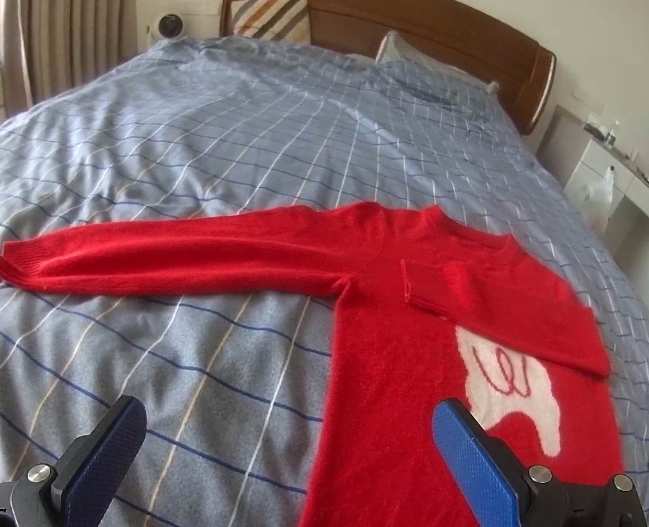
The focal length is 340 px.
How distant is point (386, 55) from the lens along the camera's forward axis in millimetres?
1386

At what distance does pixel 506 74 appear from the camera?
1471 mm

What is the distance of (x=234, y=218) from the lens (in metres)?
0.341

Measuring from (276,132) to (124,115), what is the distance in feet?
0.927

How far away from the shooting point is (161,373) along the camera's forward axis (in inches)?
7.94

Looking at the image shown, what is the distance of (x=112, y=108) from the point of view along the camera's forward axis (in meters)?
0.530

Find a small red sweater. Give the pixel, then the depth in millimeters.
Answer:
[402, 432], 211 millimeters

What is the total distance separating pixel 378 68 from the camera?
1.311 m

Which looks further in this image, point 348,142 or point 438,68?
point 438,68

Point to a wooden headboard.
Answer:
(402, 24)

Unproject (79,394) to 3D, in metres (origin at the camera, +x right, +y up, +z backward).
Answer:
(-0.157, -0.081, -0.169)

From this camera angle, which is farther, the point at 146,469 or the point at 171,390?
the point at 171,390

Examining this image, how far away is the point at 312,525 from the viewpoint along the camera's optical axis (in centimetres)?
15.9

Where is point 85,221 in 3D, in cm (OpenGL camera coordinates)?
(-24.3, 5.1, -29.2)

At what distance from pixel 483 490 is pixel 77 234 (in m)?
0.351

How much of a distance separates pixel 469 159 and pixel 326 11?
1.271m

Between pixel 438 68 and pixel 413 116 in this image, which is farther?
pixel 438 68

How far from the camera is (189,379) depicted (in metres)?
0.204

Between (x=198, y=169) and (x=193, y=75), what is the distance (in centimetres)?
61.7
